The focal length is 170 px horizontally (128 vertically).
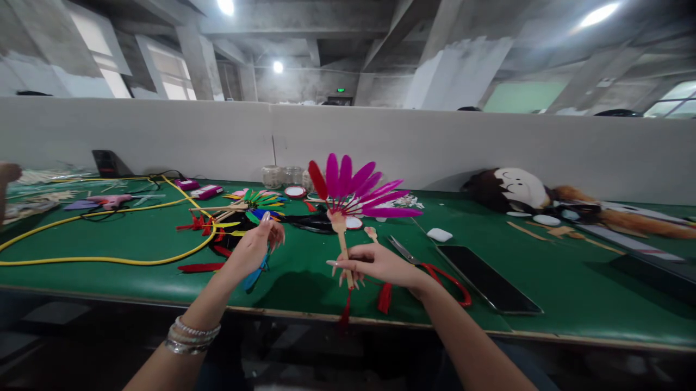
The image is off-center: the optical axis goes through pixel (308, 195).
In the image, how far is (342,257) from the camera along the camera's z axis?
0.848 ft

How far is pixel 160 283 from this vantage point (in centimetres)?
34.1

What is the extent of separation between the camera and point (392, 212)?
0.249 m

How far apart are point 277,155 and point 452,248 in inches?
26.41

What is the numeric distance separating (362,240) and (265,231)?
0.935 feet

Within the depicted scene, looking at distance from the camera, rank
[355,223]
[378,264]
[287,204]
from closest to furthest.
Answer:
[378,264], [355,223], [287,204]

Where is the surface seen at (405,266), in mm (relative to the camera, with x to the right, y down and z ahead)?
(129, 125, 227)

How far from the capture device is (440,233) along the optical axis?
448mm

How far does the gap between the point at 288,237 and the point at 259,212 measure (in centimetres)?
15.0

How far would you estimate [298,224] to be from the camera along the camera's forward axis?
0.484 m

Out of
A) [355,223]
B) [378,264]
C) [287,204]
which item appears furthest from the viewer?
[287,204]

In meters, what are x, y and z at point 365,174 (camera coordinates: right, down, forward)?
(0.087, -0.042, 0.262)

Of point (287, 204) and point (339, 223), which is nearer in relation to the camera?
point (339, 223)

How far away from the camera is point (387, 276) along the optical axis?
22.5 cm

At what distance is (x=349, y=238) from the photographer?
1.410ft

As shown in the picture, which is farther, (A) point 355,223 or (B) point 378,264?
(A) point 355,223

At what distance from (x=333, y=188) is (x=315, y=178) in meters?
0.035

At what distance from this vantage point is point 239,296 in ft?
0.932

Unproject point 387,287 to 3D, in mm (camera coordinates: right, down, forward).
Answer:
(142, 221, 308)

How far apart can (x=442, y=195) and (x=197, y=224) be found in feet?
3.000

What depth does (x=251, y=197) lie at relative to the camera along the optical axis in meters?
0.587

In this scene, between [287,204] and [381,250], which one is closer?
[381,250]

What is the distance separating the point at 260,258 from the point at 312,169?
17.6 cm
